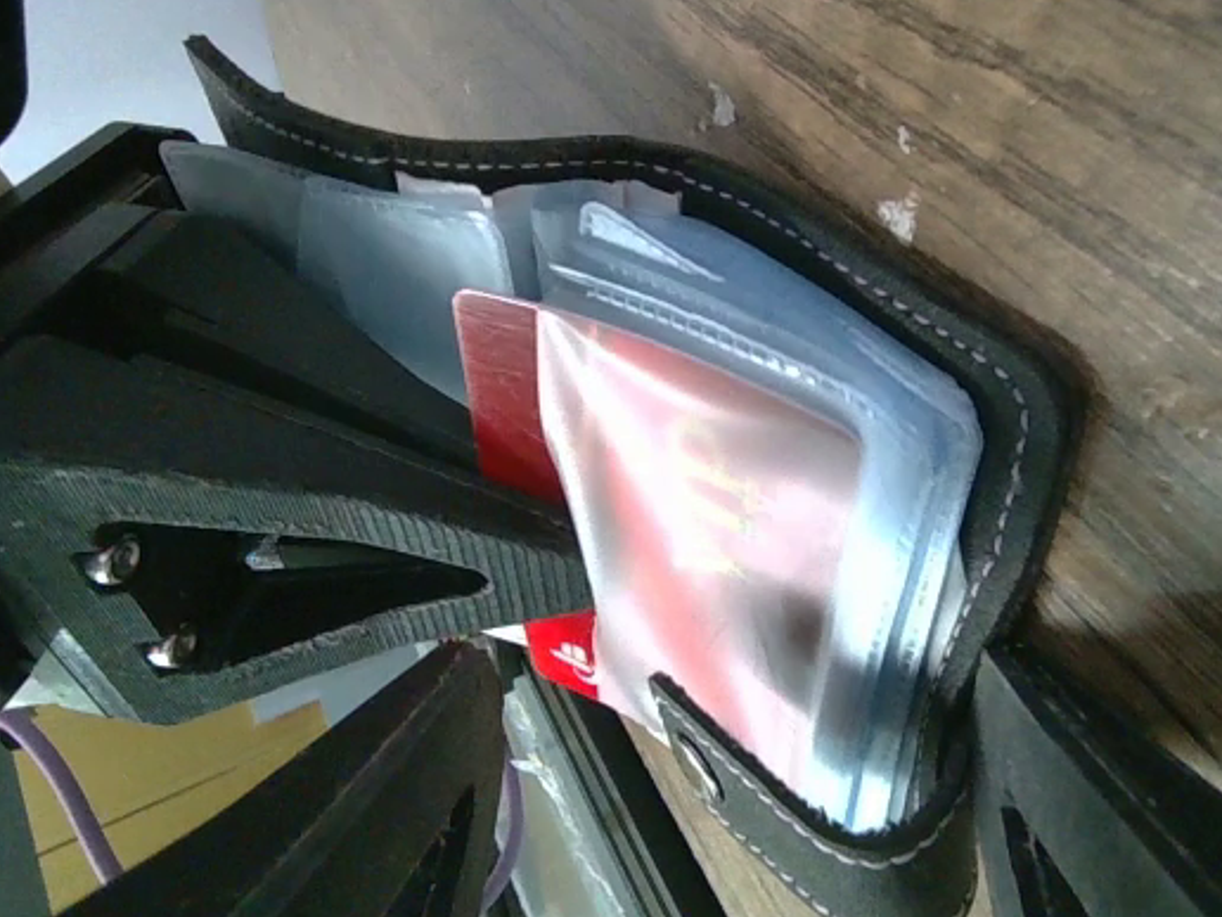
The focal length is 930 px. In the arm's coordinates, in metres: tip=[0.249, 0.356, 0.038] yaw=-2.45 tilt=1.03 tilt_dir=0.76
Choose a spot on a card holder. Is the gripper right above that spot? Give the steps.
Card holder: pixel (905, 873)
Going straight down, the gripper lands at: (814, 661)
Error right in the image ≈ 0.019 m
Error up in the image ≈ -0.010 m
Image right, in the arm's axes = (cos(yaw), sin(yaw)) = (cos(-2.45), sin(-2.45)) = (-0.770, -0.638)
Image up, in the arm's axes = (-sin(yaw), cos(yaw)) = (0.638, -0.770)
Move = error right * image right + error up * image up = 0.019 * (-0.770, -0.638) + (-0.010) * (0.638, -0.770) = (-0.021, -0.004) m
Goal = tip + move = (0.249, 0.356) + (-0.021, -0.004) = (0.228, 0.352) m
Length of the move = sqrt((-0.021)^2 + (-0.004)^2) = 0.021 m
Lined up (within 0.02 m)? 0.021 >= 0.02, so no
